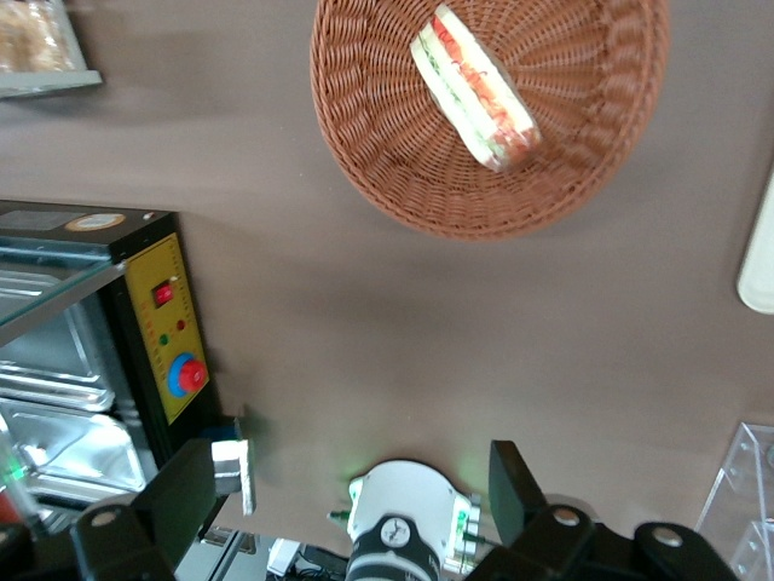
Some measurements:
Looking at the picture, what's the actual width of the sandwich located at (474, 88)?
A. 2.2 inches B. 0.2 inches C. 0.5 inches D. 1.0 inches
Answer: A.
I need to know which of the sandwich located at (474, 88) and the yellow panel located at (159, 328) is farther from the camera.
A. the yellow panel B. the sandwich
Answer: A.
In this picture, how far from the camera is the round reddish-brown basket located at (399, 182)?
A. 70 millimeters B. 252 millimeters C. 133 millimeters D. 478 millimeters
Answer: D.
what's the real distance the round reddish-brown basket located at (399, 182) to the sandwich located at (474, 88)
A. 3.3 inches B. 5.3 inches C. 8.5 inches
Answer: B.
